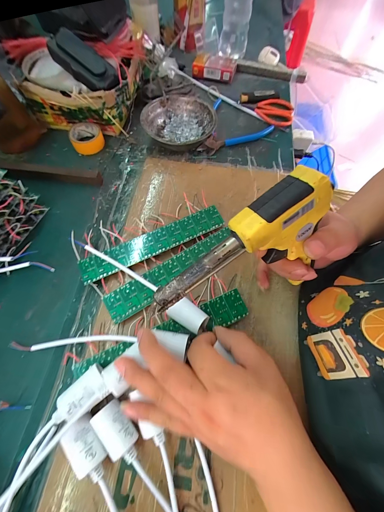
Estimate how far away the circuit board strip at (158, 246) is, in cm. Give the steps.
Endpoints: (81, 274), (220, 214)
True size ≈ 21.2 cm
Apparent size = √((220 − 81)² + (274 − 214)²) = 151 px
Focal length ≈ 220 px
Distance = focal length × true size ÷ apparent size = 220 × 21.2 ÷ 151 = 30.9 cm
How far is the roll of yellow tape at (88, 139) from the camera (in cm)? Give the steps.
Endpoints: (69, 139), (104, 139)
True size ≈ 6.3 cm
Apparent size = 104 − 69 = 35 px
Distance = focal length × true size ÷ apparent size = 220 × 6.3 ÷ 35 = 39.6 cm
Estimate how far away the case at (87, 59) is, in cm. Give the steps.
Endpoints: (53, 36), (113, 88)
True size ≈ 12.8 cm
Apparent size = √((113 − 53)² + (88 − 36)²) = 79 px
Distance = focal length × true size ÷ apparent size = 220 × 12.8 ÷ 79 = 35.6 cm
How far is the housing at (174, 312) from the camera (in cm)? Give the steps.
Endpoints: (86, 245), (198, 334)
True size ≈ 17.2 cm
Apparent size = √((198 − 86)² + (334 − 245)²) = 143 px
Distance = focal length × true size ÷ apparent size = 220 × 17.2 ÷ 143 = 26.5 cm
